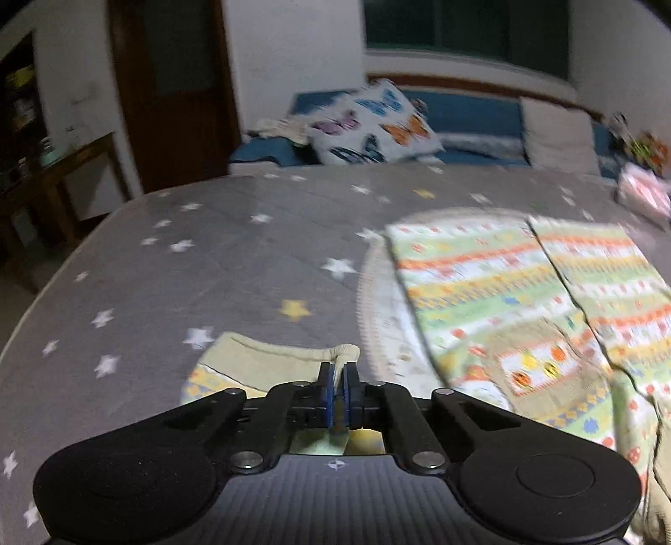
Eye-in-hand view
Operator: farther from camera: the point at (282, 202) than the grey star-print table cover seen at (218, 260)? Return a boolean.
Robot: true
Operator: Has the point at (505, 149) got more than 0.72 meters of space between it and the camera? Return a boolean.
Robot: true
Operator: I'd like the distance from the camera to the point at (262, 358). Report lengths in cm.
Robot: 18.9 centimeters
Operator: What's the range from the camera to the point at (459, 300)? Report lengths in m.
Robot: 0.226 meters
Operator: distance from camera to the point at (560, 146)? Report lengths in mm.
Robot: 1378 millimeters
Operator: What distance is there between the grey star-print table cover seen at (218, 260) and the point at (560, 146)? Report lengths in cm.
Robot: 201.1 centimeters
